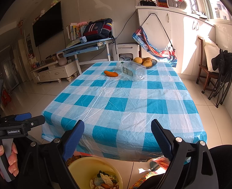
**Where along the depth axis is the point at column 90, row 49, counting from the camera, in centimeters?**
About 98.8 centimeters

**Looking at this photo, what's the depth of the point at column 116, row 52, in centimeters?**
About 116.3 centimeters

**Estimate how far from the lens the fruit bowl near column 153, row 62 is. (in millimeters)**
About 449 millimeters

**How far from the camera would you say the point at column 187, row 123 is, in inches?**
About 6.2 inches

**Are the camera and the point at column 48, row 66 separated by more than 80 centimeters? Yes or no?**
Yes

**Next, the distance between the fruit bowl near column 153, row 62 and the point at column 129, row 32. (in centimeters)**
About 101.9 centimeters

